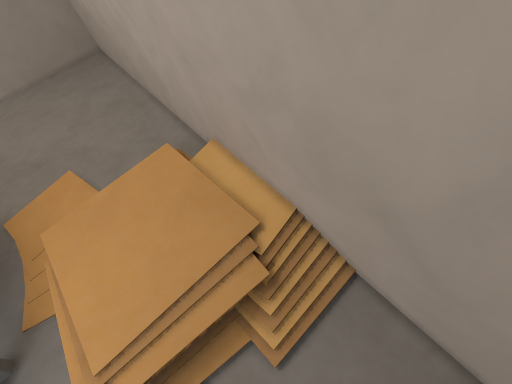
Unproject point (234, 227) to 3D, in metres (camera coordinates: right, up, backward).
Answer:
(-0.080, -0.132, -1.036)

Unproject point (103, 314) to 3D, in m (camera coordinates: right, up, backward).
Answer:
(-0.519, -0.417, -0.945)

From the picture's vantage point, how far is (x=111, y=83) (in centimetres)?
229.2

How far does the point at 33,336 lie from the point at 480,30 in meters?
1.584

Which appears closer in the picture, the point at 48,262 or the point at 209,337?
the point at 209,337

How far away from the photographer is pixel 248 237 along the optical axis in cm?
101.1

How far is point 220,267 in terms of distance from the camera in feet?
3.168

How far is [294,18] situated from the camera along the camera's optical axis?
467mm

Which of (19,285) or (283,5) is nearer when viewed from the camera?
(283,5)

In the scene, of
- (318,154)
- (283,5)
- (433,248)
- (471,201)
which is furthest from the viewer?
(318,154)

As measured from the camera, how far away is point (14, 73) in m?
2.499

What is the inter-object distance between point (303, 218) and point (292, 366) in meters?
0.486

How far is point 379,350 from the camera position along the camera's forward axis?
0.844 metres

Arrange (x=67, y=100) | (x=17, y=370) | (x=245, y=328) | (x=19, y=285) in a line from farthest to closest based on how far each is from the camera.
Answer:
1. (x=67, y=100)
2. (x=19, y=285)
3. (x=17, y=370)
4. (x=245, y=328)

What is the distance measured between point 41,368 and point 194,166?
96.2 centimetres

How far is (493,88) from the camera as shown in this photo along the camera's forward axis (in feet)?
0.988

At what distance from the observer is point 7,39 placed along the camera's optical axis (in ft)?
7.723

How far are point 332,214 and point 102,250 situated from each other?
2.950 feet

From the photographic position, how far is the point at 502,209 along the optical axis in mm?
383

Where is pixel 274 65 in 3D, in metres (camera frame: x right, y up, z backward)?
(0.040, 0.272, -0.597)

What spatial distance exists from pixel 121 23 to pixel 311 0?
141.1 cm

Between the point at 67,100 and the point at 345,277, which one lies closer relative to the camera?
the point at 345,277

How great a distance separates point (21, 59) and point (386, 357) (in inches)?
134.53
